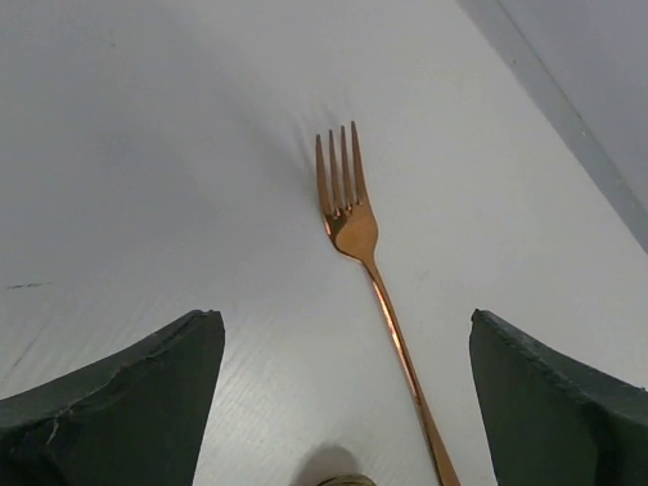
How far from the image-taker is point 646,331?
1.081 feet

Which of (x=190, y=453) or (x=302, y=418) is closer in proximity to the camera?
(x=190, y=453)

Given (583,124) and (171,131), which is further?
(583,124)

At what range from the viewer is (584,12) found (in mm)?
230

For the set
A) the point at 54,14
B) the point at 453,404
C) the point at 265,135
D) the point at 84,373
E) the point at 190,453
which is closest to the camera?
the point at 84,373

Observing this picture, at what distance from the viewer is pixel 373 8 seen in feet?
0.730

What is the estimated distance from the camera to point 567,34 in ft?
0.806

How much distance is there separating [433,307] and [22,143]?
18.7 cm

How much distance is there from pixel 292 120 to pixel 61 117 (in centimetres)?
8.5

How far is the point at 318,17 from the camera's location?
8.36 inches

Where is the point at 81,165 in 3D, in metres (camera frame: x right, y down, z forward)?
(-0.085, -0.027, 0.180)

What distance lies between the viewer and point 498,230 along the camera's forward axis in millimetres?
265

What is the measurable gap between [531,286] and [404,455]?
0.383ft

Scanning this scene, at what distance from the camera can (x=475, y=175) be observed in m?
0.255

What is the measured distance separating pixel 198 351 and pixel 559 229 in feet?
0.760

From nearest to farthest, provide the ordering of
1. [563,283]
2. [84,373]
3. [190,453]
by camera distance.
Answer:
1. [84,373]
2. [190,453]
3. [563,283]

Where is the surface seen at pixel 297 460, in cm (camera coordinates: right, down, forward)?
(-1.2, 9.9, 22.6)

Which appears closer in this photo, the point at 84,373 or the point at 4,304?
the point at 84,373

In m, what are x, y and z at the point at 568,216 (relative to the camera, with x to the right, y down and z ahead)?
(0.142, -0.015, 0.286)

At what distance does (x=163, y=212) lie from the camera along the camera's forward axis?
7.60 inches

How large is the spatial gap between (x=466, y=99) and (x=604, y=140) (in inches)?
4.35

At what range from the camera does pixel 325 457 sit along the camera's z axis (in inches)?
9.15

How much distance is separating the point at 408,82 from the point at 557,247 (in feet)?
0.435
